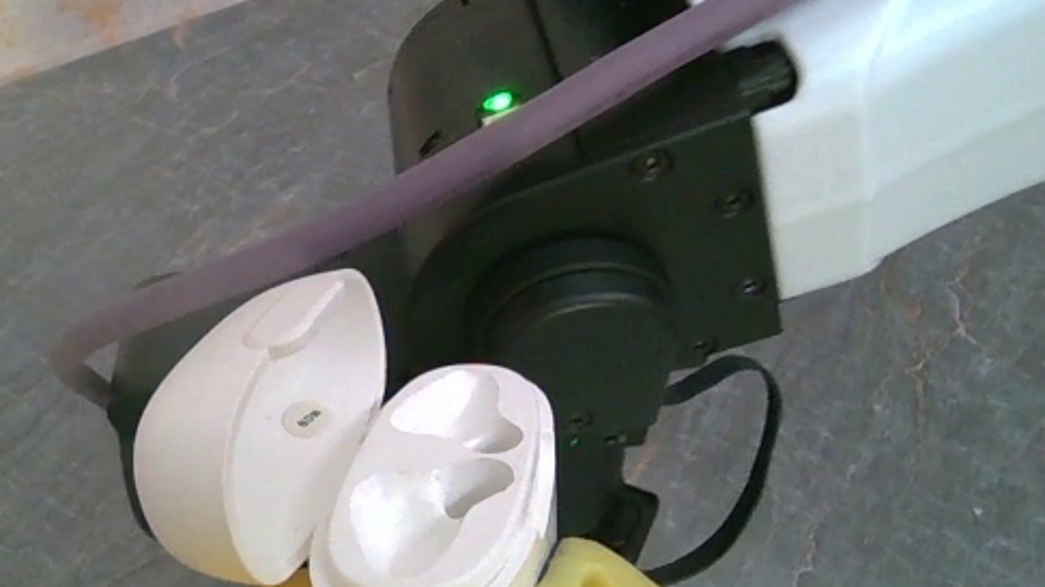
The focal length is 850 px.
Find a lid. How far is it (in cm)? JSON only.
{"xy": [250, 428], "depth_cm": 7.5}
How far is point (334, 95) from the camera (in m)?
0.621
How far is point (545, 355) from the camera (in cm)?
13.6
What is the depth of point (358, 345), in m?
0.098
